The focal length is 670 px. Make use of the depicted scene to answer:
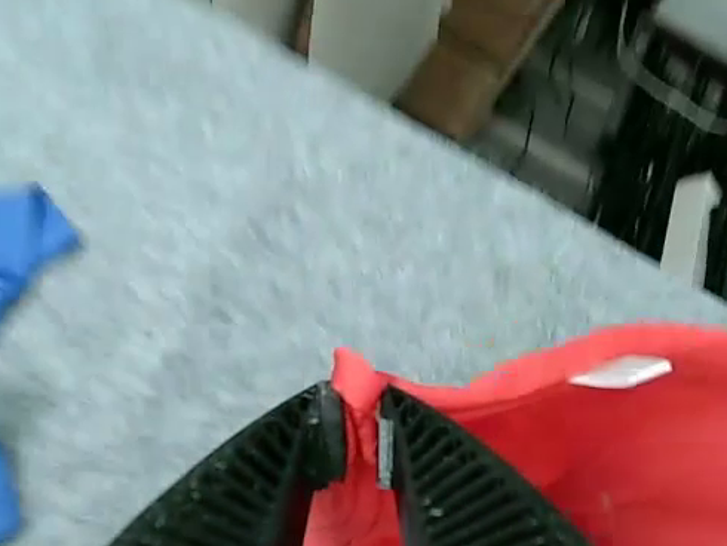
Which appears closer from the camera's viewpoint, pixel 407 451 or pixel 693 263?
pixel 407 451

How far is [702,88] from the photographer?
134.9cm

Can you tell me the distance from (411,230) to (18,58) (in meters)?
0.280

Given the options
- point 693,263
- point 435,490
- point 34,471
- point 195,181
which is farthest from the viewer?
point 693,263

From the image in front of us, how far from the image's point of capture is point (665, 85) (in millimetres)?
1359

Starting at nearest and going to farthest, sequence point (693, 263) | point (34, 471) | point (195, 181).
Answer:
point (34, 471) < point (195, 181) < point (693, 263)

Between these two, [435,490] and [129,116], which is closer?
[435,490]

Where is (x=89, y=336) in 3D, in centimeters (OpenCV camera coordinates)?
(-15.2, 3.5, 38.0)

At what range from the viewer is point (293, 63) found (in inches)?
19.55

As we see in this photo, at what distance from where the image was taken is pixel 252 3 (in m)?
0.646

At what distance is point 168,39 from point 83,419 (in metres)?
0.273

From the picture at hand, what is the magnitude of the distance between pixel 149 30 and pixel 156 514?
1.507 ft

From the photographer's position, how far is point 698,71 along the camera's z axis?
1.361 meters

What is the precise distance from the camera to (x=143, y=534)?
89 mm

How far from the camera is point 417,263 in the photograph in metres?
0.436

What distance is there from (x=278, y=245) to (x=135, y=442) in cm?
14.2

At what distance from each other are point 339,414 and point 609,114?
1433mm

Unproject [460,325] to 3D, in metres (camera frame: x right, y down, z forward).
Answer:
(0.061, 0.033, 0.422)

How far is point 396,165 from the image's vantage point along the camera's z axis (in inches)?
18.47

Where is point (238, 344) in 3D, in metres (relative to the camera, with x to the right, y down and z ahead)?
(-0.073, 0.042, 0.392)

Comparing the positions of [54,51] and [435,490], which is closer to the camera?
[435,490]

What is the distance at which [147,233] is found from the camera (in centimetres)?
41.2

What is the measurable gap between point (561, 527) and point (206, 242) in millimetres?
354
